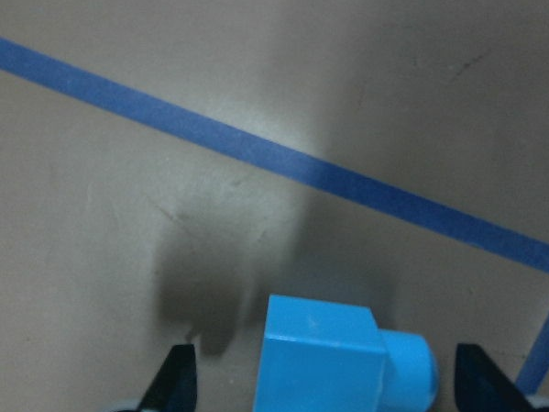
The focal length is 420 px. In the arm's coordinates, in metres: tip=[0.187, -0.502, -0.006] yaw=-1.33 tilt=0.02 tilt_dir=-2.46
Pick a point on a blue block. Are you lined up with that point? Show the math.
Blue block: at (328, 365)
Spot straight below the gripper: (328, 350)
Error right in the picture ≈ -0.001 m
Error up in the picture ≈ 0.011 m, ignoring height (the point only appears below the landing spot because of the viewpoint)
Picture right, in the arm's axes = (cos(yaw), sin(yaw)) = (cos(-1.33), sin(-1.33)) = (0.238, -0.971)
Picture up, in the arm's axes = (-sin(yaw), cos(yaw)) = (0.971, 0.238)
Move = error right × picture right + error up × picture up = -0.001 × (0.238, -0.971) + 0.011 × (0.971, 0.238) = (0.010, 0.004) m
New position = tip + move = (0.187, -0.502) + (0.010, 0.004) = (0.197, -0.498) m
Distance to move = √(0.010² + 0.004²) = 0.011 m
Lined up (within 0.02 m)? 0.011 < 0.02, so yes
